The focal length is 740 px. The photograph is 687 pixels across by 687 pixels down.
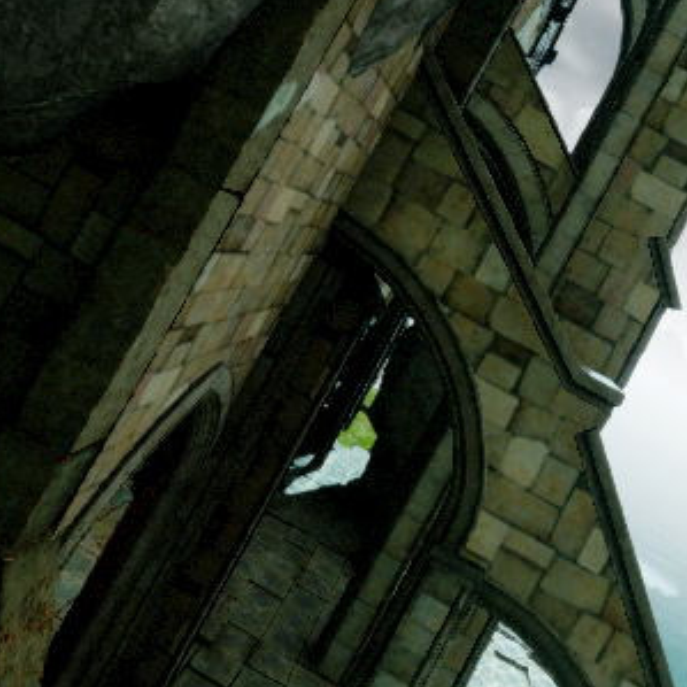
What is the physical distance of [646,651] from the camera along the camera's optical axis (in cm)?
988

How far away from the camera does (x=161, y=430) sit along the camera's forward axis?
321 inches

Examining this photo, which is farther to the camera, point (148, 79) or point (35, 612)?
point (35, 612)

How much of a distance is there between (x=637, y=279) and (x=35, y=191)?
10.5 metres

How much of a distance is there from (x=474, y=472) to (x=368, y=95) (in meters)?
5.12

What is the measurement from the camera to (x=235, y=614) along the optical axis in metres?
15.8

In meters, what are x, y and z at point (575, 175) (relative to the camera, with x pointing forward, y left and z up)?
(13.29, -4.43, 3.20)

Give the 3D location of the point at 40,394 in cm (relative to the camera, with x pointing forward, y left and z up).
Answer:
(664, 235, -32)

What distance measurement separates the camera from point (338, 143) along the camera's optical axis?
8.23m

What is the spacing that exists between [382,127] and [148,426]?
15.3 feet

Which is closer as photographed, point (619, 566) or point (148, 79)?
point (148, 79)

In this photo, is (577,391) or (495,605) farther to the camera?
(495,605)

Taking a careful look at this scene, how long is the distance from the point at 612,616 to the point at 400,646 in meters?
2.79

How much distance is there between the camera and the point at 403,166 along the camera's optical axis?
387 inches

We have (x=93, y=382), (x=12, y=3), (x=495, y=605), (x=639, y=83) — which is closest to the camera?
(x=12, y=3)

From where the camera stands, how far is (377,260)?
1001 cm

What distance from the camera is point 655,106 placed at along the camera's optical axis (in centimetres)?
1282

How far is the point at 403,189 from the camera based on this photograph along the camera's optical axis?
32.3 feet

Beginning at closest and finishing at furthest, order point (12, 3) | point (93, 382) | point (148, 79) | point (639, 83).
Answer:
point (12, 3), point (148, 79), point (93, 382), point (639, 83)

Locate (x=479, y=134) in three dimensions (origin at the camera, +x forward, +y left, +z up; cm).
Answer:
(1374, -263, 410)

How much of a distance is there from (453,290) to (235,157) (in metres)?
4.52

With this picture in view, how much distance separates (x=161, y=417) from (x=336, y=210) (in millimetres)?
3504

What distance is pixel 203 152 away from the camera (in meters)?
6.16
